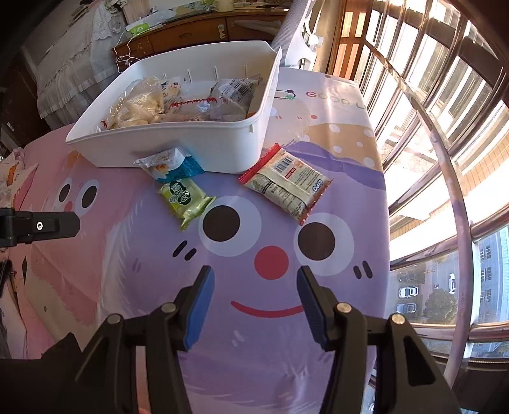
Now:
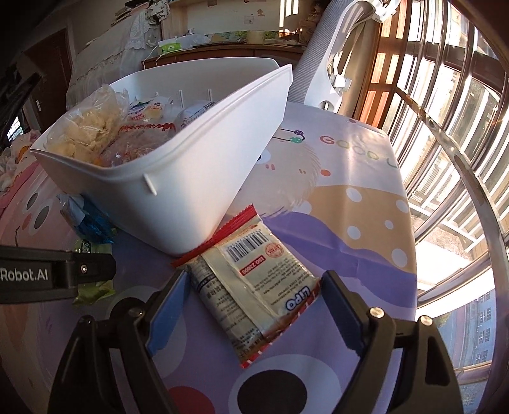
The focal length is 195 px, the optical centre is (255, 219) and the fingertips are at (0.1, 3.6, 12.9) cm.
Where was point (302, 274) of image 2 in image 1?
[316, 174]
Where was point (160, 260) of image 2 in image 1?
[229, 179]
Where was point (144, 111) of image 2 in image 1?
[166, 91]
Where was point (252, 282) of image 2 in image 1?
[292, 181]
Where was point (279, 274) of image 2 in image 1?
[305, 175]
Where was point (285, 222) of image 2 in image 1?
[297, 147]
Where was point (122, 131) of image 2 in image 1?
[172, 107]
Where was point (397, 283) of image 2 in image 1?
[369, 175]
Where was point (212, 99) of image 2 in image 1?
[222, 75]
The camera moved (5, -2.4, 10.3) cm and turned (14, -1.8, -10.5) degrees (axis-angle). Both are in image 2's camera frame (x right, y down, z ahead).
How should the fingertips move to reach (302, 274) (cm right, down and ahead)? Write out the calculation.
Match in image 1: (316, 174)
Lens distortion: too large to triangulate
Estimated depth ≈ 11.0 cm
Right of the camera ≈ 2.8 cm
Down from the camera ≈ 3.3 cm
Offset = (right, down, depth) − fingertips = (2.8, 3.3, 11.0) − (0.1, 3.6, 12.9) = (2.7, -0.3, -1.9) cm
Between the fingers? maybe
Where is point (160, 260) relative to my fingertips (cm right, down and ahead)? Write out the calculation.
Match in image 1: (229, 179)
Lens distortion: too large to triangulate
Estimated depth ≈ 12.6 cm
Right of the camera ≈ -6.8 cm
Down from the camera ≈ 3.0 cm
Offset = (right, down, depth) − fingertips = (-6.8, 3.0, 12.6) − (0.1, 3.6, 12.9) = (-6.9, -0.6, -0.3) cm
Between the fingers? no
